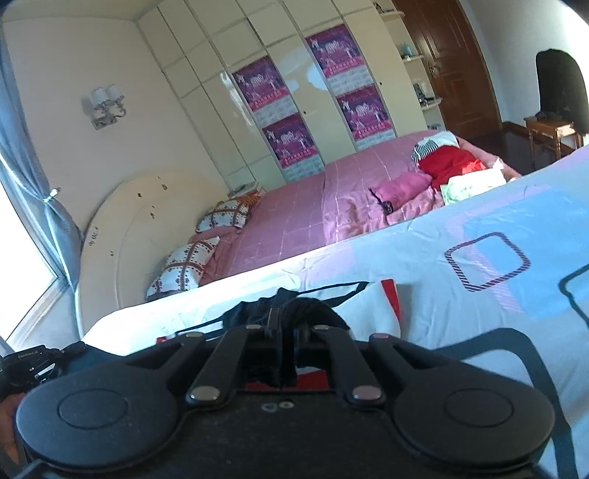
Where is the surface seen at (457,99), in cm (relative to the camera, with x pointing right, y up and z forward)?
(190.5, 175.8, 236.3)

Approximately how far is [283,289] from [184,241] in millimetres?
1565

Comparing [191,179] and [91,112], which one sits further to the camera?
[191,179]

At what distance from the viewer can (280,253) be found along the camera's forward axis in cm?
128.8

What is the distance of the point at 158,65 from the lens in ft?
6.689

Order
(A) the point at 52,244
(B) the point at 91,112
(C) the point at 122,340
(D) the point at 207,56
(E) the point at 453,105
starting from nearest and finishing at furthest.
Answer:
(C) the point at 122,340 < (A) the point at 52,244 < (B) the point at 91,112 < (D) the point at 207,56 < (E) the point at 453,105

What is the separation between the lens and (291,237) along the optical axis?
1.359 m

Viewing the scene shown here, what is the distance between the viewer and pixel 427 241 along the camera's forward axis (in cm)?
42.4

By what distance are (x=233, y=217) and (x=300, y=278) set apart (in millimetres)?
1420

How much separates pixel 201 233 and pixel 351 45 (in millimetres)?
2026

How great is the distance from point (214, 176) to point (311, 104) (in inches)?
45.70

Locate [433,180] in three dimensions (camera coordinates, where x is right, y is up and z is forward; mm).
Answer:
(631, 325, 1077)

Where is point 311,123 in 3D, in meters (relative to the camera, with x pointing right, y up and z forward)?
(0.198, 1.194, 2.327)

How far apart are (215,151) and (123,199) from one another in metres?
1.340

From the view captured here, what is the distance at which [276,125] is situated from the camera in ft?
7.761

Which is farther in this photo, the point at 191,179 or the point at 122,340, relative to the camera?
the point at 191,179

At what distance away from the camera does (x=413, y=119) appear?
2.190 metres

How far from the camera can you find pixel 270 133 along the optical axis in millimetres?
2418

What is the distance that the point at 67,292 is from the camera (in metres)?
1.037

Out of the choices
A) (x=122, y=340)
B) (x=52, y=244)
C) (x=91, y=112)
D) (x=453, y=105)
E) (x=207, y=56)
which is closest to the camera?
(x=122, y=340)

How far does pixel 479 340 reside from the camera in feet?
0.811

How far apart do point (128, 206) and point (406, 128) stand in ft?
7.853

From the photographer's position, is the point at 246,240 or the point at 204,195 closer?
the point at 246,240
